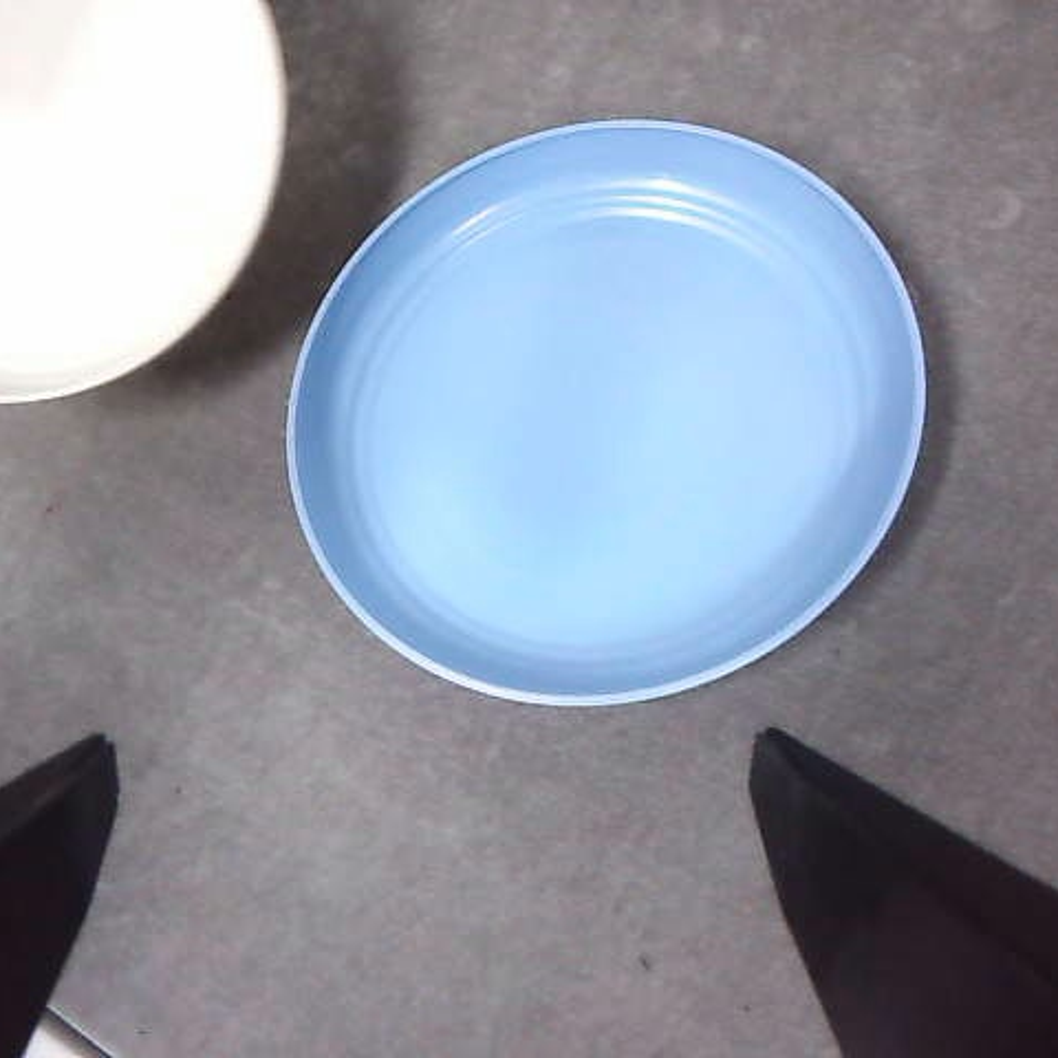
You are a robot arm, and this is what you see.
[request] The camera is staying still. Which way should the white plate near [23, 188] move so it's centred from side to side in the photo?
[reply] right
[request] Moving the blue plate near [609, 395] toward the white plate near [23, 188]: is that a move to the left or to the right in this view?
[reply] left
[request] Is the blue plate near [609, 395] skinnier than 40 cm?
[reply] yep
